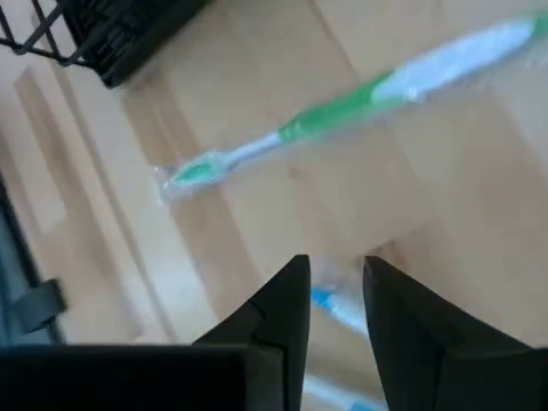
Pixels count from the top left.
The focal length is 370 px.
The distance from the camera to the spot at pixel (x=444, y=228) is 15.2 centimetres.
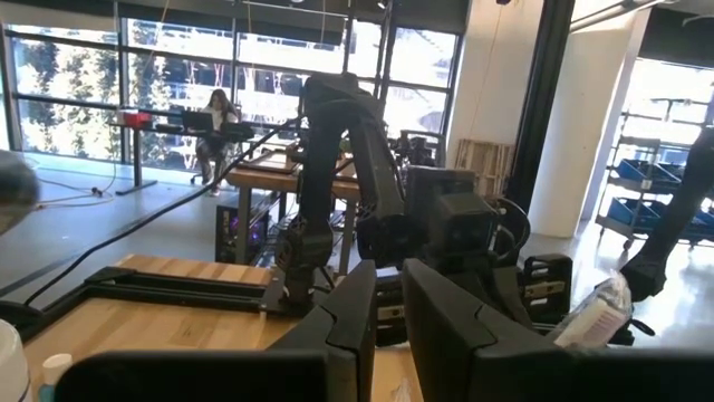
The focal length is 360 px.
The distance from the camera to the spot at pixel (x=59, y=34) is 383.7 centimetres.
